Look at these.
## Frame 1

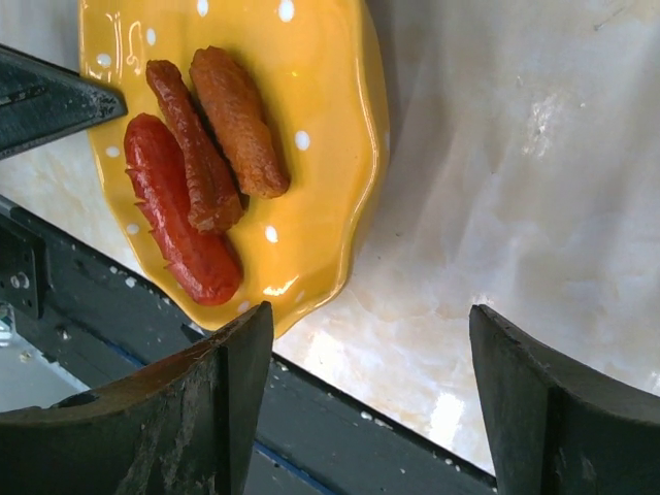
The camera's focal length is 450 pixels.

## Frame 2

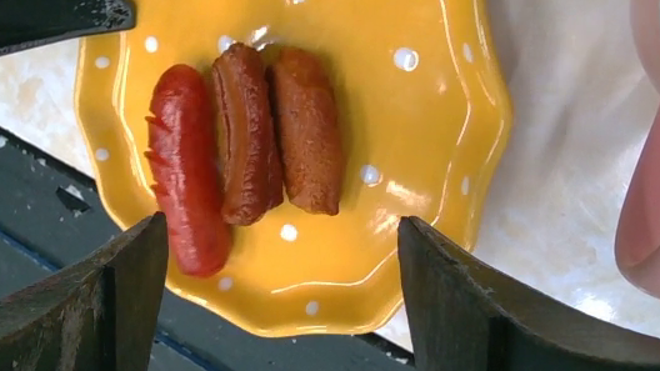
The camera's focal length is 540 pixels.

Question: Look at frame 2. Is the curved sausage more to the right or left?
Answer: Left

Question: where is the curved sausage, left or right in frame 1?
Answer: Left

